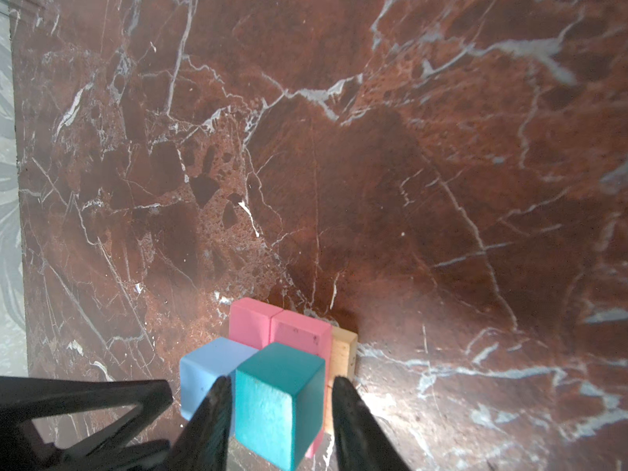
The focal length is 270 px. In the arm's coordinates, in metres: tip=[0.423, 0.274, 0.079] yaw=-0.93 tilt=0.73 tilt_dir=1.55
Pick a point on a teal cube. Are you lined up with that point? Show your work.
Teal cube: pixel (281, 376)
Spot straight below the gripper: (298, 368)
Gap right in the image ≈ -0.005 m
Gap up in the image ≈ -0.004 m
Image right, in the arm's axes = (cos(yaw), sin(yaw)) = (cos(-0.93), sin(-0.93)) = (0.598, -0.802)
Image up, in the arm's axes = (-sin(yaw), cos(yaw)) = (0.802, 0.598)
Move = gap right × image right + gap up × image up = -0.005 × (0.598, -0.802) + (-0.004) × (0.802, 0.598) = (-0.006, 0.002) m
Target = tip + move = (0.423, 0.274) + (-0.006, 0.002) = (0.417, 0.276) m
Length of the move = √((-0.006)² + 0.002²) = 0.006 m
Lined up (within 0.02 m)? 0.006 < 0.02, so yes
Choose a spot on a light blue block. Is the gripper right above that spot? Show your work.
Light blue block: pixel (213, 362)
Spot straight below the gripper: (298, 368)
Gap right in the image ≈ -0.045 m
Gap up in the image ≈ -0.008 m (measured in the arm's xy plane; from this camera angle, the point appears above the landing spot)
Image right, in the arm's axes = (cos(yaw), sin(yaw)) = (cos(-0.93), sin(-0.93)) = (0.598, -0.802)
Image up, in the arm's axes = (-sin(yaw), cos(yaw)) = (0.802, 0.598)
Move = gap right × image right + gap up × image up = -0.045 × (0.598, -0.802) + (-0.008) × (0.802, 0.598) = (-0.033, 0.031) m
Target = tip + move = (0.423, 0.274) + (-0.033, 0.031) = (0.390, 0.305) m
Length of the move = √((-0.033)² + 0.031²) = 0.045 m
Lined up (within 0.02 m)? 0.045 ≥ 0.02, so no
